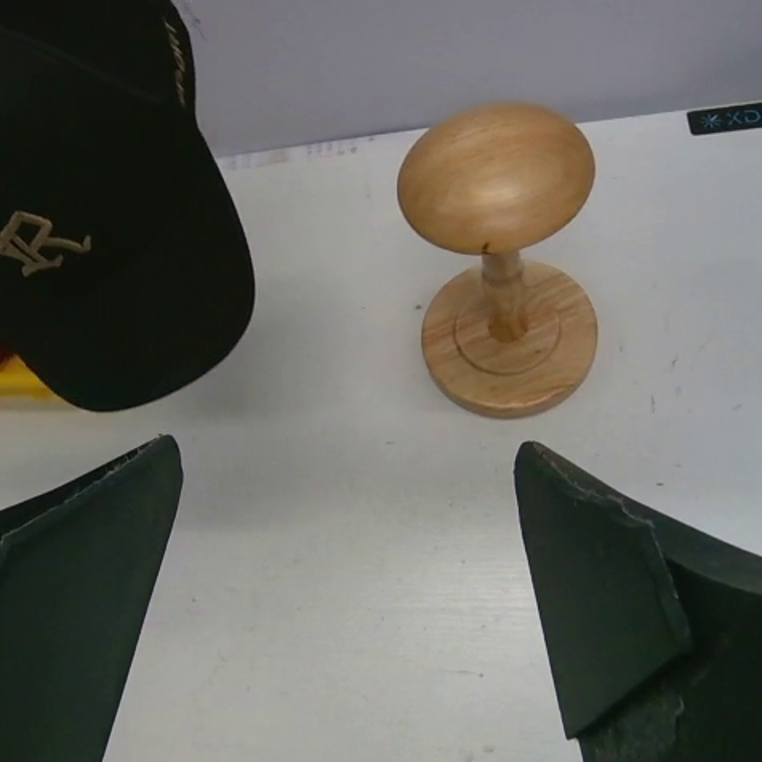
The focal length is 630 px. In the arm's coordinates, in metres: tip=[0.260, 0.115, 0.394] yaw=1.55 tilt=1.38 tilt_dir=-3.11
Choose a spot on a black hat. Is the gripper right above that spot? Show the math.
Black hat: pixel (28, 122)
Going straight down, the gripper lands at: (489, 636)
Offset right in the picture ≈ -0.166 m
Offset up in the picture ≈ 0.189 m
Picture right, in the arm's axes = (cos(yaw), sin(yaw)) = (cos(1.55), sin(1.55)) = (0.021, 1.000)
Picture up, in the arm's axes = (-sin(yaw), cos(yaw)) = (-1.000, 0.021)
Move = offset right × picture right + offset up × picture up = -0.166 × (0.021, 1.000) + 0.189 × (-1.000, 0.021) = (-0.192, -0.162) m
Target = tip + move = (0.260, 0.115) + (-0.192, -0.162) = (0.068, -0.047) m
Length of the move = √((-0.192)² + (-0.162)²) = 0.251 m
Lined up (within 0.02 m)? 0.251 ≥ 0.02, so no
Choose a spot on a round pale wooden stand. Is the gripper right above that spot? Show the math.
Round pale wooden stand: pixel (501, 176)
Going straight down, the gripper lands at: (489, 636)
Offset right in the picture ≈ 0.046 m
Offset up in the picture ≈ 0.222 m
Picture right, in the arm's axes = (cos(yaw), sin(yaw)) = (cos(1.55), sin(1.55)) = (0.021, 1.000)
Picture up, in the arm's axes = (-sin(yaw), cos(yaw)) = (-1.000, 0.021)
Move = offset right × picture right + offset up × picture up = 0.046 × (0.021, 1.000) + 0.222 × (-1.000, 0.021) = (-0.221, 0.051) m
Target = tip + move = (0.260, 0.115) + (-0.221, 0.051) = (0.039, 0.166) m
Length of the move = √((-0.221)² + 0.051²) = 0.227 m
Lined up (within 0.02 m)? 0.227 ≥ 0.02, so no
